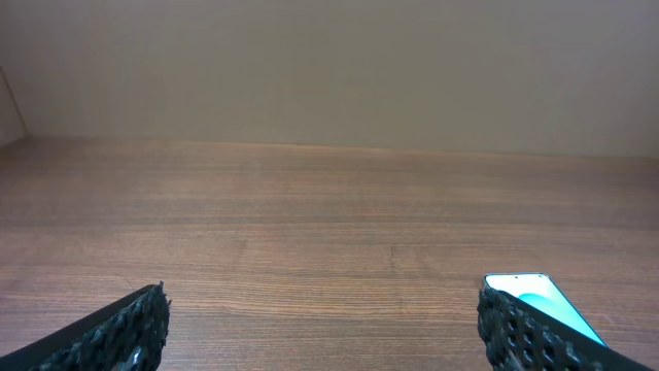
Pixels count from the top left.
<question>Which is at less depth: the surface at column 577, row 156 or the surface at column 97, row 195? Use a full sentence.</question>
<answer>Of the surface at column 577, row 156 and the surface at column 97, row 195, the shallower in depth is the surface at column 97, row 195.</answer>
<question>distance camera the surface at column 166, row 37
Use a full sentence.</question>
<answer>The camera depth at the surface at column 166, row 37 is 536 millimetres.</answer>
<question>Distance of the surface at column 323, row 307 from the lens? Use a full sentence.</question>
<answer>The z-distance from the camera to the surface at column 323, row 307 is 307 millimetres.</answer>
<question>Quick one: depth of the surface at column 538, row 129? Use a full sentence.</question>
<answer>The depth of the surface at column 538, row 129 is 621 millimetres.</answer>
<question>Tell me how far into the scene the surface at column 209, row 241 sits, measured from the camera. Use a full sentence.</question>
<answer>The distance between the camera and the surface at column 209, row 241 comes out to 380 millimetres.</answer>
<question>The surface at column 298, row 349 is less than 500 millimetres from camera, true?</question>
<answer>Yes.</answer>
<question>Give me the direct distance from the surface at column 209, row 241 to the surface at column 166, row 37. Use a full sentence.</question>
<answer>Measured point to point, the surface at column 209, row 241 and the surface at column 166, row 37 are 365 millimetres apart.</answer>
